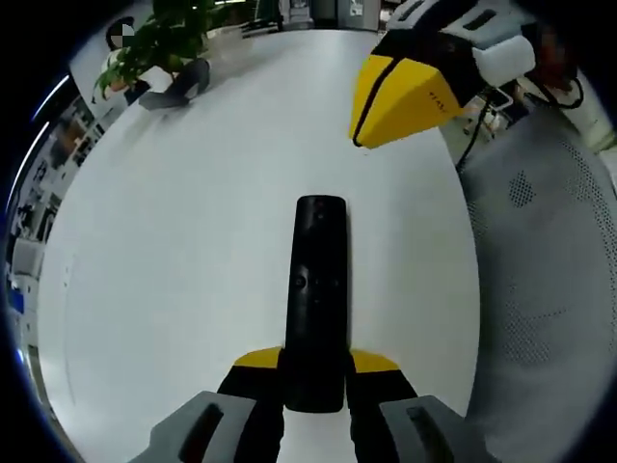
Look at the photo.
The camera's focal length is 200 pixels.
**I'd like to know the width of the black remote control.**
1.3 inches.

